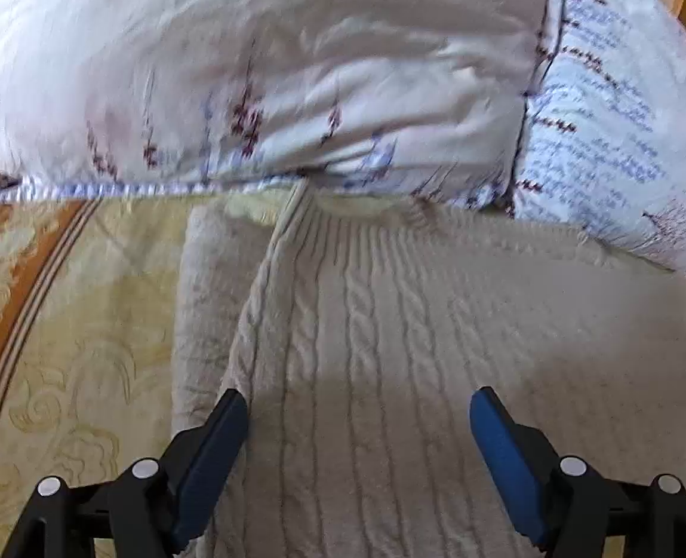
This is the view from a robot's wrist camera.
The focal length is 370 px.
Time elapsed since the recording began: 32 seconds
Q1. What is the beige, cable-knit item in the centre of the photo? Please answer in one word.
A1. Sweater

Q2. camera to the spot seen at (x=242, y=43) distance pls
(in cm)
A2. 17.9 cm

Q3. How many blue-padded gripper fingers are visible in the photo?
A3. Two blue-padded gripper fingers are visible.

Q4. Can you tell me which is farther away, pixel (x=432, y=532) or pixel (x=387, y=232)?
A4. Pixel (x=387, y=232)

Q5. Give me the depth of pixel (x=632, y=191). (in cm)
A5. 28.2 cm

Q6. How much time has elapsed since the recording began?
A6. 32 seconds

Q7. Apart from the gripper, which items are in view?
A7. Pillows, a sweater and patterned yellow fabric

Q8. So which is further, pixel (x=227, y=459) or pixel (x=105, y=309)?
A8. Pixel (x=105, y=309)

